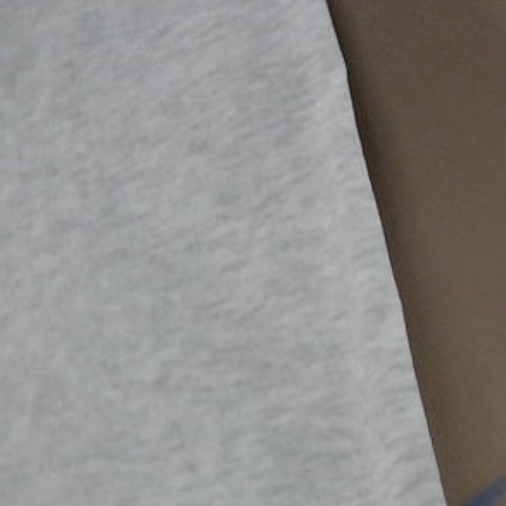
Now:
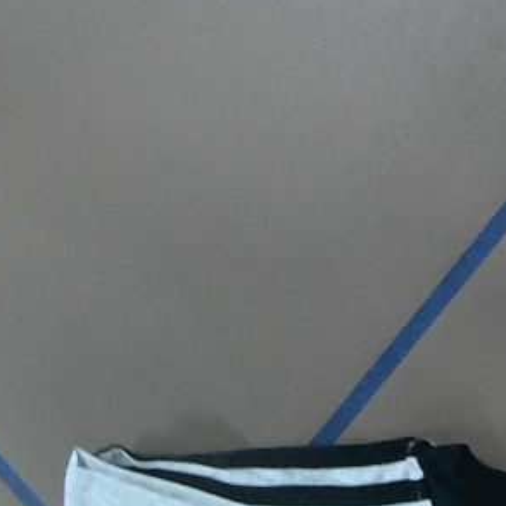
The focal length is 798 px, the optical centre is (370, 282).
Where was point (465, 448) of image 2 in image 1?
out of view
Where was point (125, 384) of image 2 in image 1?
out of view
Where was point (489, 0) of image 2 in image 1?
out of view
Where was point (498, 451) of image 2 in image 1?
out of view
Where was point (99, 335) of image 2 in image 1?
out of view
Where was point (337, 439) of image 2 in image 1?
out of view
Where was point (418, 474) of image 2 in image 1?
out of view
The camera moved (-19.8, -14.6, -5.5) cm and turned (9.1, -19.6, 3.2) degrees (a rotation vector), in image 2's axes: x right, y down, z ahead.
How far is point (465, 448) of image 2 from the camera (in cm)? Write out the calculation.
In image 1: out of view, so can't triangulate
Estimated depth ≈ 38.1 cm
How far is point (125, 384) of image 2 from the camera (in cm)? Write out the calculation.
In image 1: out of view, so can't triangulate
Estimated depth ≈ 44.5 cm
